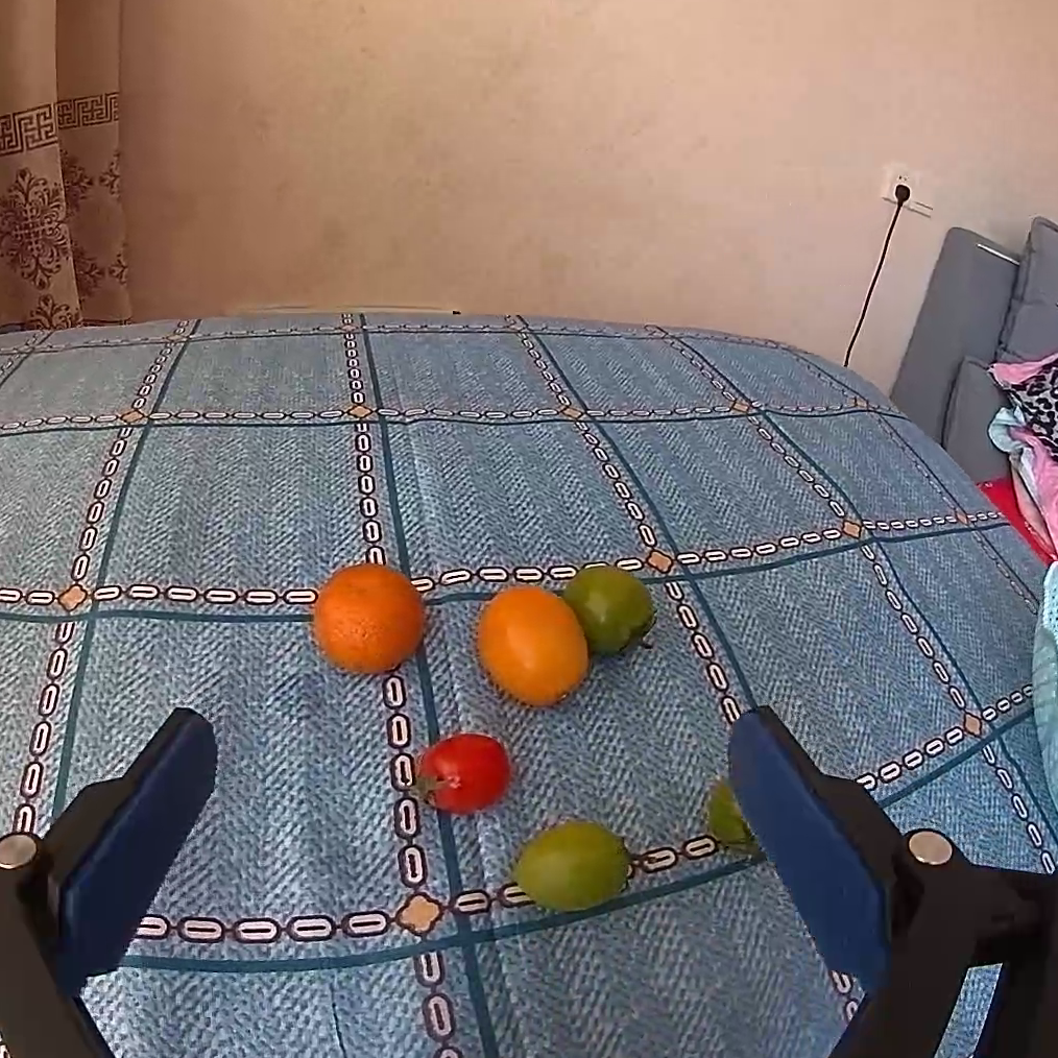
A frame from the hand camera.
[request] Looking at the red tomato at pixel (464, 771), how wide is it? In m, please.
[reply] about 0.03 m
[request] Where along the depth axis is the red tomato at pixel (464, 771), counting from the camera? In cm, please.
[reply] about 18 cm
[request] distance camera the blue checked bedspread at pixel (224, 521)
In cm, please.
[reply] about 27 cm
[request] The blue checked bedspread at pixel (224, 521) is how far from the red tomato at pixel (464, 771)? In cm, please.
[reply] about 16 cm
